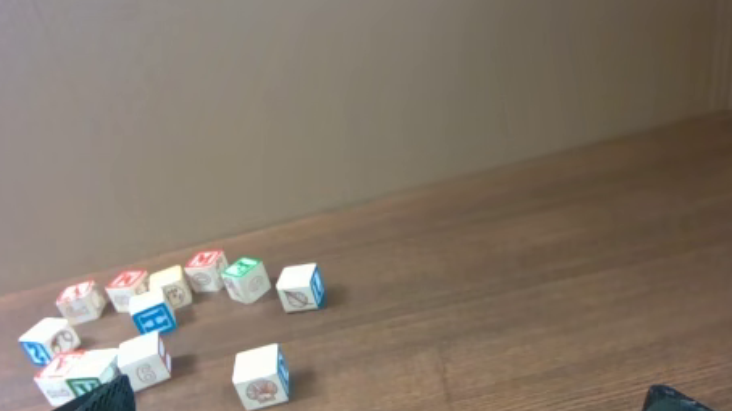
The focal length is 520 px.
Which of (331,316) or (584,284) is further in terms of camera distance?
(331,316)

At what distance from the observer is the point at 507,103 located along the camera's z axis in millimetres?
610

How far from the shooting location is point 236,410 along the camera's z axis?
36.3cm

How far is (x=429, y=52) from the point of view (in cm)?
57.6

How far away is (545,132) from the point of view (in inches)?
24.78

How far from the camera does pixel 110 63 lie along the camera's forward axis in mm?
547

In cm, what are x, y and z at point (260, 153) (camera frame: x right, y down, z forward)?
(-11.9, -5.8, 60.1)

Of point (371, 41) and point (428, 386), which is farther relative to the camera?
point (371, 41)

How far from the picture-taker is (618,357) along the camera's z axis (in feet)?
1.066

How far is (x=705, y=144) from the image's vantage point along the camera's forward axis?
56.8 cm

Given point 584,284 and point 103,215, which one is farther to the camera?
point 103,215

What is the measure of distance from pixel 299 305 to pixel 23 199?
365 mm

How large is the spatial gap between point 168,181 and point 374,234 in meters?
0.245

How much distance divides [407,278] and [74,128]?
390mm

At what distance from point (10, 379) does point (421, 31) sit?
20.31 inches

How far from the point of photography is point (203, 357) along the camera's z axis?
42.8 centimetres

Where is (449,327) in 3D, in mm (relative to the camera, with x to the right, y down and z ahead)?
(63, 92, 390)

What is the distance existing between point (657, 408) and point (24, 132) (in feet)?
2.101

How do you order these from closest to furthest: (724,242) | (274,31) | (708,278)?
(708,278)
(724,242)
(274,31)

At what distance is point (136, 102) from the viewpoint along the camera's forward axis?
56.5 cm

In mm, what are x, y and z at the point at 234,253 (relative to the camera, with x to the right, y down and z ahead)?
(-146, 54, 589)

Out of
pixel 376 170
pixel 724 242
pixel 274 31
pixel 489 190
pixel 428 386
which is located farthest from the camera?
pixel 376 170

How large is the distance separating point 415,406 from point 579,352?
11.4cm
